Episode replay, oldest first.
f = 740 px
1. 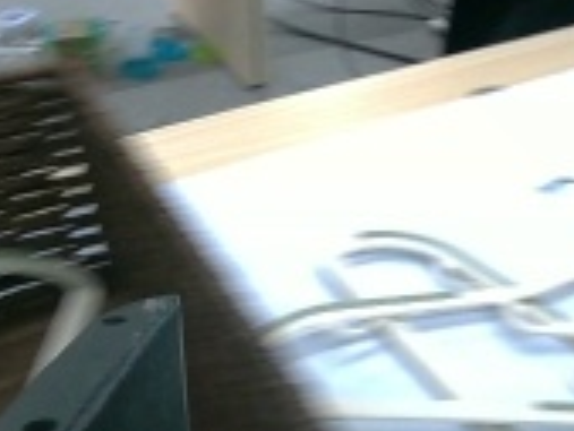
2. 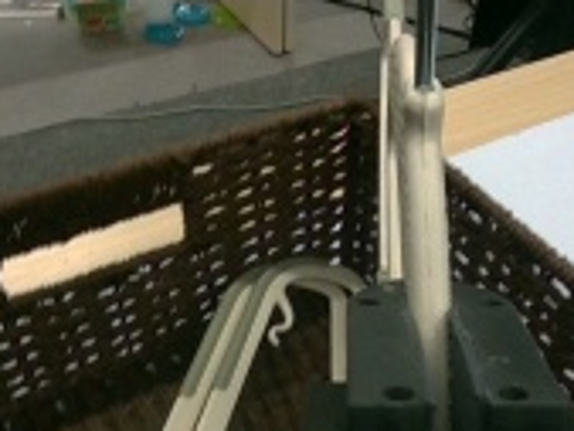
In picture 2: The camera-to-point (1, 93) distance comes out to 181.2 centimetres.
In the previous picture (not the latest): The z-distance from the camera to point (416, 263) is 40.6 centimetres.
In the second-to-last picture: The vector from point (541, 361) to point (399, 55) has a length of 175.3 centimetres.
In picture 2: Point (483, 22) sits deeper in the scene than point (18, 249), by 136.0 centimetres.
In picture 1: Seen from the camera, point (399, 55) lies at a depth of 201.8 centimetres.
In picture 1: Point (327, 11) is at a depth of 224.5 centimetres.
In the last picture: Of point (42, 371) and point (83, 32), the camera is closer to point (42, 371).
